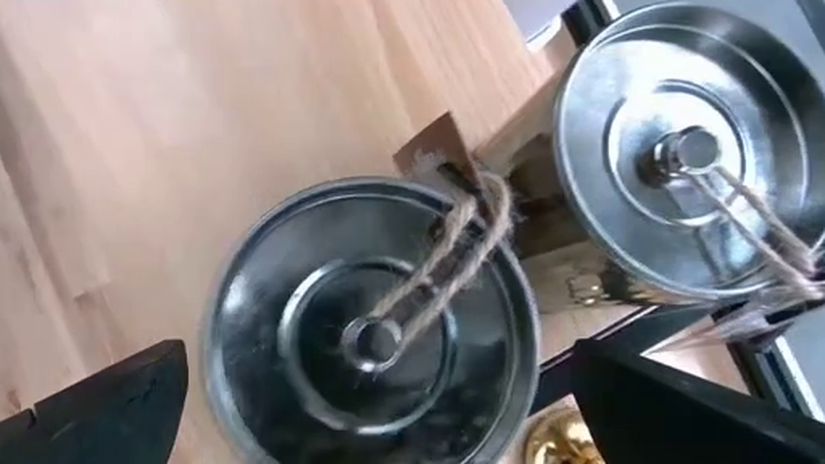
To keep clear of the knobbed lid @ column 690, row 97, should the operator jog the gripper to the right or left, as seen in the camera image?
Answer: Left.
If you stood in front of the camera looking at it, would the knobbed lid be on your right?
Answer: No.
